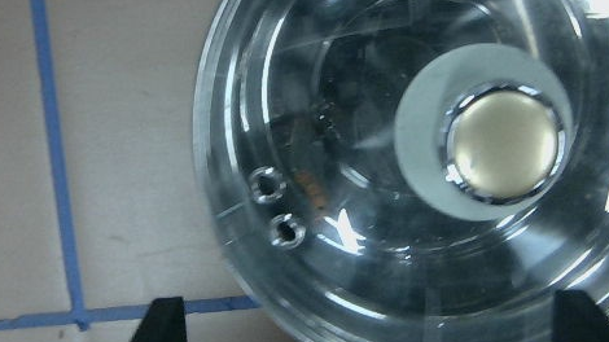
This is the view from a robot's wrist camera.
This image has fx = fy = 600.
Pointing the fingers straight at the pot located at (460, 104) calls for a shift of 0.039 m to the right and 0.047 m up.
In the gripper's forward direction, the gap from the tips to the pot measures 0.061 m.
